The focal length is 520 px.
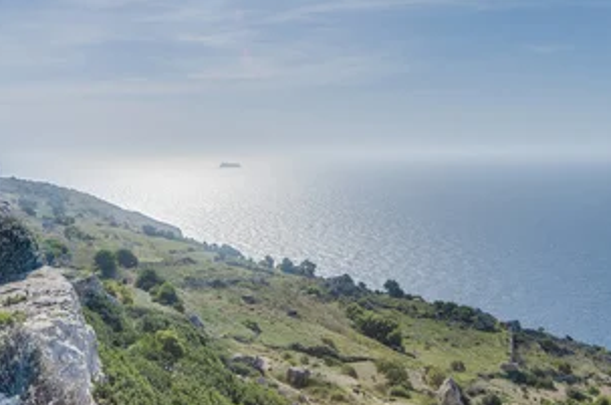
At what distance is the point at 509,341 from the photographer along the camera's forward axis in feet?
243

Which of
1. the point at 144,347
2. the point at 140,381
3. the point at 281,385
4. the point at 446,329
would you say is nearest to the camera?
the point at 140,381

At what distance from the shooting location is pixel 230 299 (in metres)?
71.9

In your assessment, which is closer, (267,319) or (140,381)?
(140,381)

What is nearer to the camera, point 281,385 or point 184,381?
point 184,381

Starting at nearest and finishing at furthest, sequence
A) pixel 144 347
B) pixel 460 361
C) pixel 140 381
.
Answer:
1. pixel 140 381
2. pixel 144 347
3. pixel 460 361

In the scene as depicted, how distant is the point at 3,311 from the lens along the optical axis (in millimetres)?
7748

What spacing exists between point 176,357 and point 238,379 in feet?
12.1

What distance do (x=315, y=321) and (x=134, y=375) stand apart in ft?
197

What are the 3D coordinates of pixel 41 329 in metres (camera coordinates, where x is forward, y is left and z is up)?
(7.19, 3.72, -1.80)

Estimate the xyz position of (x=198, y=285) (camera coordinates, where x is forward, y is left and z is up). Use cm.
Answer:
(7733, 1610, -1258)

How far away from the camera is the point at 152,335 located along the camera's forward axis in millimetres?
23375

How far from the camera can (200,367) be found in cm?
2140

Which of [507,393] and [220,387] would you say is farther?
[507,393]

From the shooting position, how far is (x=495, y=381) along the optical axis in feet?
193

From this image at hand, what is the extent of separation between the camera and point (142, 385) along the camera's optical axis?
11.6 metres

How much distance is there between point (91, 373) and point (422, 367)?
5576cm

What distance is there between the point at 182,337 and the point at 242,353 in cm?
1740

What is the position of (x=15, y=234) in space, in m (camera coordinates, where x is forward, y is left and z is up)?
(10.17, 5.78, -0.67)

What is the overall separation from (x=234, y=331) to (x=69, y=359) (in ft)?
165

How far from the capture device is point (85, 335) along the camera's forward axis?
821cm

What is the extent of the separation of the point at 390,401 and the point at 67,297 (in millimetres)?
38652

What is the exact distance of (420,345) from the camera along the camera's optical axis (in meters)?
70.7
